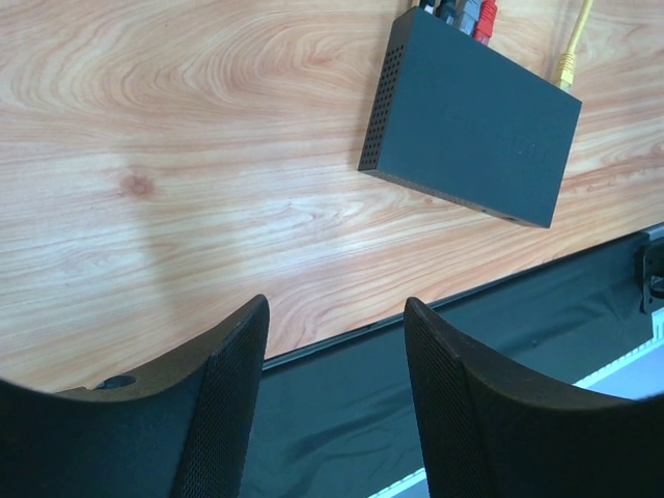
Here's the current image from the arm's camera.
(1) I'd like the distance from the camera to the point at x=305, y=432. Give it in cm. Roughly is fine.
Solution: around 26cm
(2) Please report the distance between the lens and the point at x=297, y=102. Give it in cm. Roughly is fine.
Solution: around 24cm
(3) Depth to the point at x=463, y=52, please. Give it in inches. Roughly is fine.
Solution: around 10in
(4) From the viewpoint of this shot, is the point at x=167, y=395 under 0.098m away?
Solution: yes
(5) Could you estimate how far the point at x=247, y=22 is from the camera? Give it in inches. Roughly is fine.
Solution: around 9in
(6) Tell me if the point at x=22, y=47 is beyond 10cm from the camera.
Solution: yes
